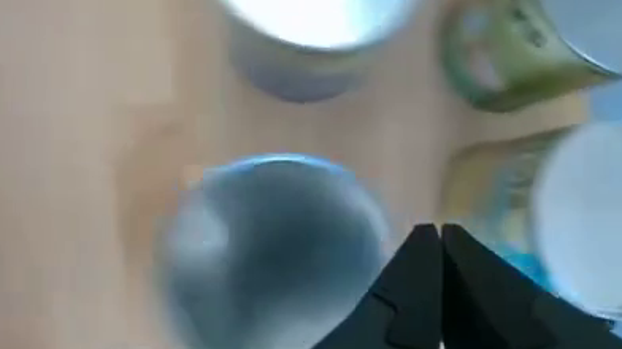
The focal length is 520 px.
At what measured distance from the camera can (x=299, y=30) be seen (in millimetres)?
152

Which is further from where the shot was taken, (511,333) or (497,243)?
(497,243)

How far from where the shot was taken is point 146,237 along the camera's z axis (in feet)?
1.26

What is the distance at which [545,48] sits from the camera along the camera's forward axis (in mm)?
168

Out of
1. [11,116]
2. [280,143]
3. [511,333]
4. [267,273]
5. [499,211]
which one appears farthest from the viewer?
[11,116]

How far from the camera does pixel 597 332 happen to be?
5.9cm

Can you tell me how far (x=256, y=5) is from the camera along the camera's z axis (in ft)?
0.49

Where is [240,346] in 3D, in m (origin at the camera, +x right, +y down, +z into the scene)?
(-0.018, 0.046, 0.142)

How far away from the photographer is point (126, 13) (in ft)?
1.26

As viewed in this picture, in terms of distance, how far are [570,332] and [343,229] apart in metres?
0.09

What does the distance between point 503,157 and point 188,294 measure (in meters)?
0.12

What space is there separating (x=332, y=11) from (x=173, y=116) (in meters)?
0.26

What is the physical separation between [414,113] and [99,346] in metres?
0.28

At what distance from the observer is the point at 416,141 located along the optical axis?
0.25 meters

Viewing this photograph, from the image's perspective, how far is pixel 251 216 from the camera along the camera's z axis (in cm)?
14.8

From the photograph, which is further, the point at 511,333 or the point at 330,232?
the point at 330,232

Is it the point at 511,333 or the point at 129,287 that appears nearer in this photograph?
the point at 511,333

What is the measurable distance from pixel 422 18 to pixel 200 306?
0.18m

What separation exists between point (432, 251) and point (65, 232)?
34.7 cm

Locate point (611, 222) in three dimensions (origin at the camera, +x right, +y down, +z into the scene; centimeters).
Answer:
(9.6, 1.6, 15.3)

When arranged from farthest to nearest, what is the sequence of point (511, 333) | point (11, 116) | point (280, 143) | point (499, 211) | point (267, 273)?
point (11, 116), point (280, 143), point (499, 211), point (267, 273), point (511, 333)

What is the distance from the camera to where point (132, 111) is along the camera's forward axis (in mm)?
384

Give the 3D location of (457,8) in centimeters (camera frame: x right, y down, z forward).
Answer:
(7.0, -7.9, 23.7)
